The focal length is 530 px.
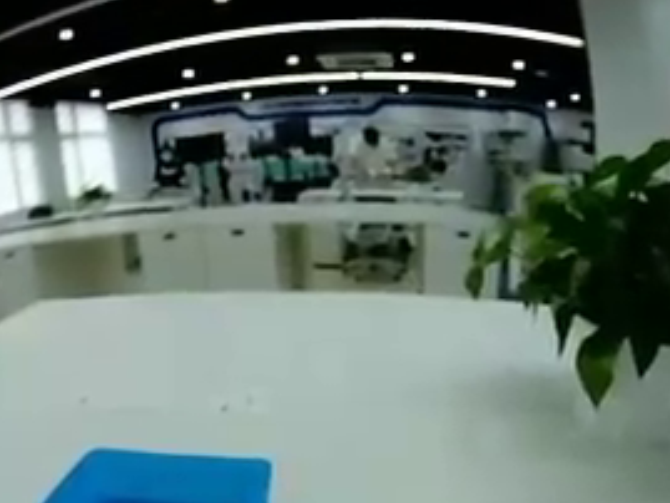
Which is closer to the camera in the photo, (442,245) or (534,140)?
(442,245)

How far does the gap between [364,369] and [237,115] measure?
5588 mm

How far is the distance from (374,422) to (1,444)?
1.440 ft

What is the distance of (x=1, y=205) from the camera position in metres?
5.124

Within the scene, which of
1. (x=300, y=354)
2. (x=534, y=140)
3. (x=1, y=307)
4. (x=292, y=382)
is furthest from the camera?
(x=534, y=140)

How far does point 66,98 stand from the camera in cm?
566.1

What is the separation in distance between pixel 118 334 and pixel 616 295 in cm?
79.1

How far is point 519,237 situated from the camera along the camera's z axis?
607mm

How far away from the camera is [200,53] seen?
561.9cm

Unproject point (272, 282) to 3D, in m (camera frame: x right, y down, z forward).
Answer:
(-0.329, 0.167, 2.791)

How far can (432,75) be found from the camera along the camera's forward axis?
5832mm

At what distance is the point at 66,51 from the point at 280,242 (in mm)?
3590

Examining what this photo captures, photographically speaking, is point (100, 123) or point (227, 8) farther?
point (100, 123)

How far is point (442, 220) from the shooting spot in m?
2.685

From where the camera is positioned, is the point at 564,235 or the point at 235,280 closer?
the point at 564,235

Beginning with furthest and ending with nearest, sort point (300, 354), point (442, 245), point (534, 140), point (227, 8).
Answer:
1. point (534, 140)
2. point (227, 8)
3. point (442, 245)
4. point (300, 354)

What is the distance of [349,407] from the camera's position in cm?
60.0

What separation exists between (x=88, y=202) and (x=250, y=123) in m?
2.018

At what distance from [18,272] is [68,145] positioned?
10.782 feet

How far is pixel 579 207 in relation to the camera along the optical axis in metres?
0.538

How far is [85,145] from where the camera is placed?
569.7cm

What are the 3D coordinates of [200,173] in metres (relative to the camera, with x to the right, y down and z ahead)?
(-1.414, -0.900, 5.678)

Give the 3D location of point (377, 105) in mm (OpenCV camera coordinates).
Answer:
(534, -1651, 5799)
